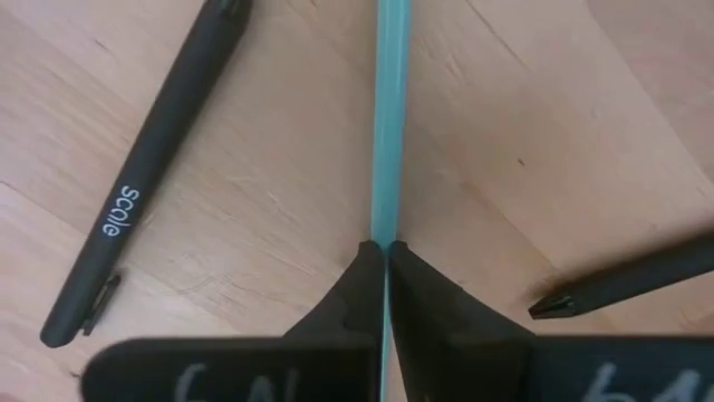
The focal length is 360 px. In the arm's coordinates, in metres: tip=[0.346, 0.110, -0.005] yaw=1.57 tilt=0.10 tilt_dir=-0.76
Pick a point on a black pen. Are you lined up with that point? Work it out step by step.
Black pen: at (221, 20)
Where the gripper would land: (390, 253)
Error right in the image ~ -0.040 m
Error up in the image ~ 0.065 m
Image right, in the arm's axes = (cos(yaw), sin(yaw)) = (cos(1.57), sin(1.57)) = (0.001, 1.000)
Image up, in the arm's axes = (-sin(yaw), cos(yaw)) = (-1.000, 0.001)
Move = error right * image right + error up * image up = -0.040 * (0.001, 1.000) + 0.065 * (-1.000, 0.001) = (-0.065, -0.040) m
Target = tip + move = (0.346, 0.110) + (-0.065, -0.040) = (0.281, 0.070) m
Distance to move = sqrt((-0.065)**2 + (-0.040)**2) = 0.076 m
Lined up (within 0.02 m)? 0.076 >= 0.02, so no
